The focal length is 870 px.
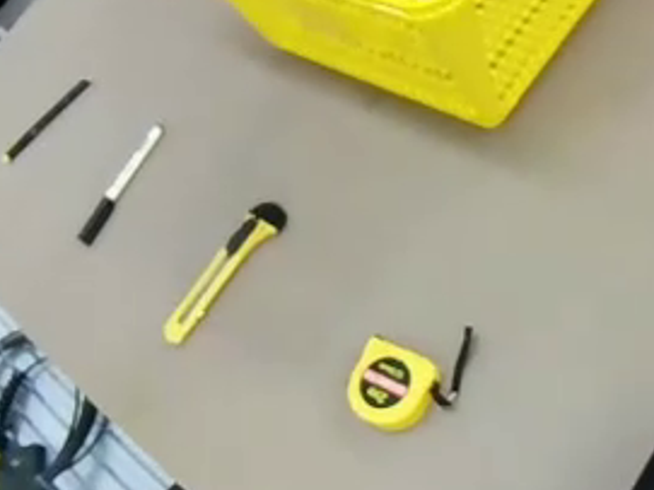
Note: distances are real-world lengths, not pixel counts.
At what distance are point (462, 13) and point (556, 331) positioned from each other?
227mm

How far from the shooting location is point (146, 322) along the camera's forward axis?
756mm

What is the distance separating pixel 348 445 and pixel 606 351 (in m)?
0.194

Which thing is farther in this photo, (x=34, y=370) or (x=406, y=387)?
(x=34, y=370)

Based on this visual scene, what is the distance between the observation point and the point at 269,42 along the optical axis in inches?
34.16

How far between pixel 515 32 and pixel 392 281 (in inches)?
8.20

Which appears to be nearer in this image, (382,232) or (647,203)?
(647,203)

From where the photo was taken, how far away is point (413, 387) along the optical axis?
1.946ft

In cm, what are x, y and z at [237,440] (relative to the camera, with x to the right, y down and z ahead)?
(-7.0, 14.7, 65.8)

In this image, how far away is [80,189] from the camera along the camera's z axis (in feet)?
2.893

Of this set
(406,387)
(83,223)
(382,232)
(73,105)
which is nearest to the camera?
(406,387)

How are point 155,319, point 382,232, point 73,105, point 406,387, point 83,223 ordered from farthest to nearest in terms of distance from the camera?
point 73,105, point 83,223, point 155,319, point 382,232, point 406,387

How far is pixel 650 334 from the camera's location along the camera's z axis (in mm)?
560

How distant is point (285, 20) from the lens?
742 mm

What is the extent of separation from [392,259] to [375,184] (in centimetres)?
7.5

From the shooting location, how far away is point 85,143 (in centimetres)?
91.5

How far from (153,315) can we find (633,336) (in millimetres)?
406

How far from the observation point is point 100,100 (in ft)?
3.094

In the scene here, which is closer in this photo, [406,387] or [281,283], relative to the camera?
[406,387]

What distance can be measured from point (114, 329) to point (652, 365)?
460mm

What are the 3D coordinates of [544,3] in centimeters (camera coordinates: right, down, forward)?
(16.0, -18.4, 63.1)

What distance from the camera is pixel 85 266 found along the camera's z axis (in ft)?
2.695

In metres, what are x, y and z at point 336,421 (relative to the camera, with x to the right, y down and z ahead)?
(0.005, 0.127, 0.630)
